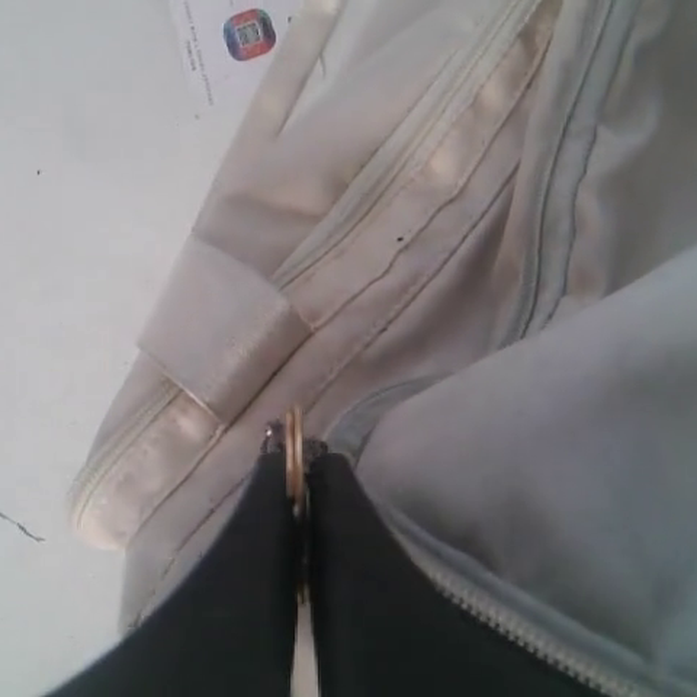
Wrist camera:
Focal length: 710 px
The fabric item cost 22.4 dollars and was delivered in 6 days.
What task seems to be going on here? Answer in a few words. Opening or closing a zipper
What is the distance between the camera and the paper label at pixel (x=249, y=32)? Give it in centimetres. Answer in JSON. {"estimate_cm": 35.8}
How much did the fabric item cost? The fabric item cost 22.4 dollars.
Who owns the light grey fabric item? Can't tell from the photo
The gripper must shift which way to line up with the paper label at pixel (x=249, y=32), left or right? Answer in JSON. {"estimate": "left"}
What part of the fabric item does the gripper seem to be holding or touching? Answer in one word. Zipper
